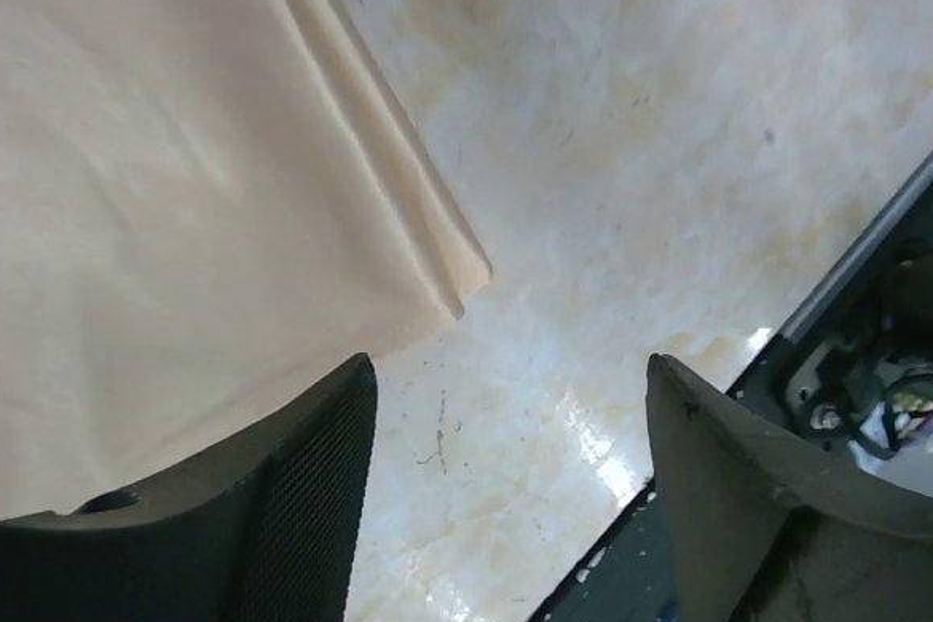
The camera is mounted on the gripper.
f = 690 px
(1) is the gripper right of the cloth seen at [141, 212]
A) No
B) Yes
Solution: B) Yes
